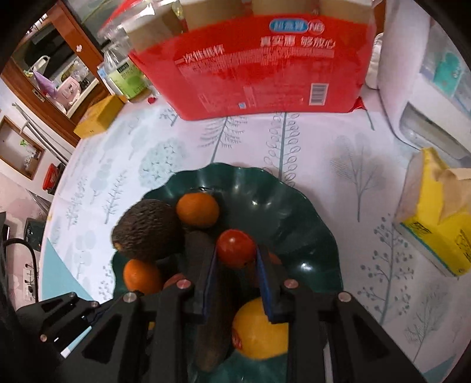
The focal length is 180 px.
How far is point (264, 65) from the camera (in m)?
0.145
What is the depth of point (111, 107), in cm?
34.0
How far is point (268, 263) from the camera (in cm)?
10.1
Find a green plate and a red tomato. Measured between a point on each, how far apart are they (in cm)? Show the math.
Green plate: pixel (294, 212), depth: about 15.3 cm
Red tomato: pixel (235, 247), depth: about 11.5 cm
Offset across the image: about 5.6 cm
Depth offset = 15.3 - 11.5 = 3.8 cm
Straight-line distance = sqrt(offset across the image^2 + depth offset^2) = sqrt(5.6^2 + 3.8^2) = 6.8 cm
